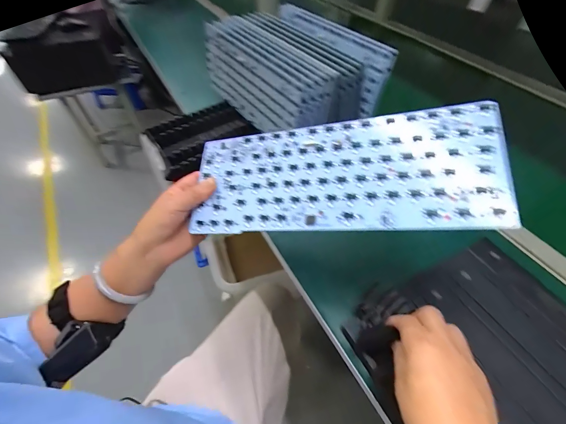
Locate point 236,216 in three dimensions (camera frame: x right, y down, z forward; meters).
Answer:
(-0.052, 0.006, 0.308)

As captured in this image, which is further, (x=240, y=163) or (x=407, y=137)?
(x=240, y=163)

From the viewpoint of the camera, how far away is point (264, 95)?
0.484m

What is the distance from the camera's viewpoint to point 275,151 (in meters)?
0.322

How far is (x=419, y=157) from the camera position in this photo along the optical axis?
260 millimetres

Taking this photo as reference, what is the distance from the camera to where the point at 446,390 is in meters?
0.211

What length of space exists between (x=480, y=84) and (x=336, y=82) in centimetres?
81.9

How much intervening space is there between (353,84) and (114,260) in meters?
0.425

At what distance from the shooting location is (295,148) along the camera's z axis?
31.2cm

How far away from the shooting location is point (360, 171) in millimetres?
275

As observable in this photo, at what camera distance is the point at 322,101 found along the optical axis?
1.474 feet

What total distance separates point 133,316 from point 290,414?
567mm

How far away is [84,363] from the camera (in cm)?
29.5

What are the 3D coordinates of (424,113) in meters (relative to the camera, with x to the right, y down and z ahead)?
(0.138, -0.097, 0.272)

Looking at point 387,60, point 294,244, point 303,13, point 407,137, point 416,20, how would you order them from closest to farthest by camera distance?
point 407,137 → point 294,244 → point 387,60 → point 303,13 → point 416,20

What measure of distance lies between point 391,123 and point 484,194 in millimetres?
107

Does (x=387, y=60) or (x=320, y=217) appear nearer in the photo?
(x=320, y=217)

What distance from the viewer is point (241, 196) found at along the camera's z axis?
317 mm

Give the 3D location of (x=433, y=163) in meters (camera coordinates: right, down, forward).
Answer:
(0.137, -0.044, 0.254)

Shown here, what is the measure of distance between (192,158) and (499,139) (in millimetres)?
418

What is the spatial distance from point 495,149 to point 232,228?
258 millimetres

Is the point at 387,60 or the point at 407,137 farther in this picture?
the point at 387,60

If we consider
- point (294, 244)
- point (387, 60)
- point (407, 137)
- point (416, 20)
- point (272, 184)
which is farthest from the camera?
point (416, 20)
